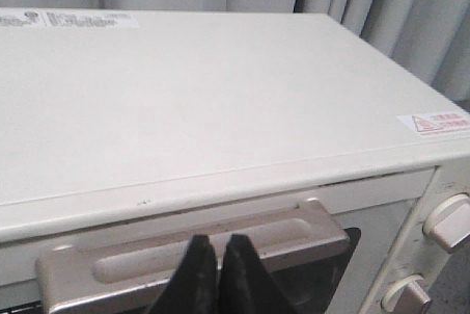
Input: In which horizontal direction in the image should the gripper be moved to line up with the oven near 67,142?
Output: Left
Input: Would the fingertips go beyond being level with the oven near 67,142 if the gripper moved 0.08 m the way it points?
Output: No
